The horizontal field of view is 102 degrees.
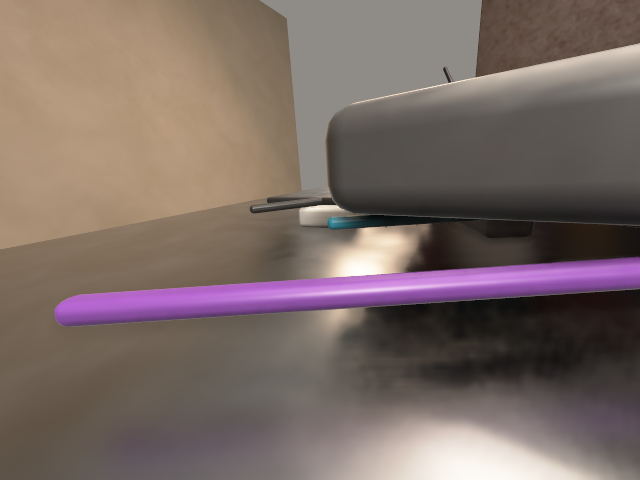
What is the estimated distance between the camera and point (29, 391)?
2.69 inches

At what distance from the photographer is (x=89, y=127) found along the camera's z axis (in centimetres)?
155.4

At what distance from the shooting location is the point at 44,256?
19.8cm

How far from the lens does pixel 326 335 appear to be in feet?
0.270

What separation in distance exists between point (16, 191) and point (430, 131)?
2.049m

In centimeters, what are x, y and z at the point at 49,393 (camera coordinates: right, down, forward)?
(-7.1, 4.0, 6.7)

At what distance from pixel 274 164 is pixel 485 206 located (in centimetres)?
300.0

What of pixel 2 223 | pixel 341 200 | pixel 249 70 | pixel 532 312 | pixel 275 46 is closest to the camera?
pixel 532 312

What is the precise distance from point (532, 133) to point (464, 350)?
0.065m

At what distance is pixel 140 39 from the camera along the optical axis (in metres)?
1.730

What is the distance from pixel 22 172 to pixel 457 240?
6.739ft

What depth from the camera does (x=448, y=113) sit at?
0.085m

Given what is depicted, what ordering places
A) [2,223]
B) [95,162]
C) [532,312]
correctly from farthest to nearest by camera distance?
[95,162], [2,223], [532,312]

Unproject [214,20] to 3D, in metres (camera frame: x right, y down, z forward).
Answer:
(-0.882, -1.835, 2.156)

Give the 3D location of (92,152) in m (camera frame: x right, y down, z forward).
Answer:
(-1.390, -0.535, 1.576)

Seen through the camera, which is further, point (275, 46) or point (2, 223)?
point (275, 46)

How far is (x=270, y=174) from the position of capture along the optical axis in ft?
9.424

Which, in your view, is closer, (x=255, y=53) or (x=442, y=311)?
(x=442, y=311)

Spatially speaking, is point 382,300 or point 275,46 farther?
point 275,46

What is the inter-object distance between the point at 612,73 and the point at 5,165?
2.092 metres

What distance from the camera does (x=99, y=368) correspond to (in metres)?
0.075

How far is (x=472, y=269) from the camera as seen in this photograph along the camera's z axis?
6.4 centimetres

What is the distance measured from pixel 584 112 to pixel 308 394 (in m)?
0.102
